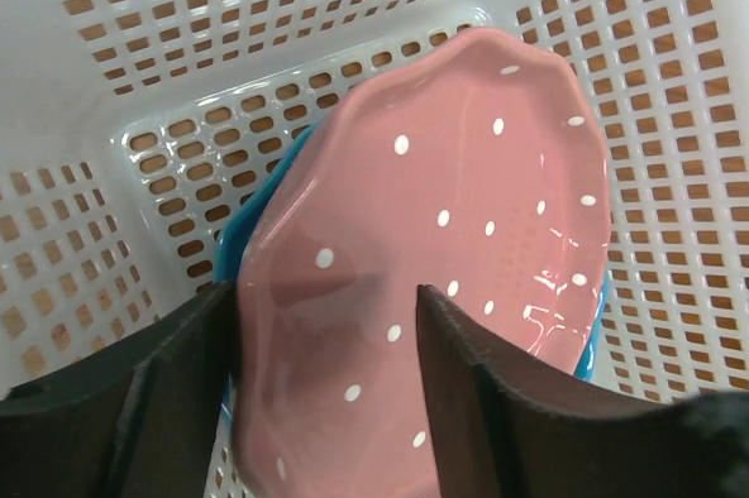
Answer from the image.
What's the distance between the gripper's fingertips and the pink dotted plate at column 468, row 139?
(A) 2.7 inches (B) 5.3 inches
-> A
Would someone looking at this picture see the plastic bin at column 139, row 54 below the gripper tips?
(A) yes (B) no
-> B
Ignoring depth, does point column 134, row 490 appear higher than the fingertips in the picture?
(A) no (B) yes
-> A
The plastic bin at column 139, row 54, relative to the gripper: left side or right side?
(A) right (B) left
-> B
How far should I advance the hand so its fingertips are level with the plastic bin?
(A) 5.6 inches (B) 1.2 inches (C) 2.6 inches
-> C
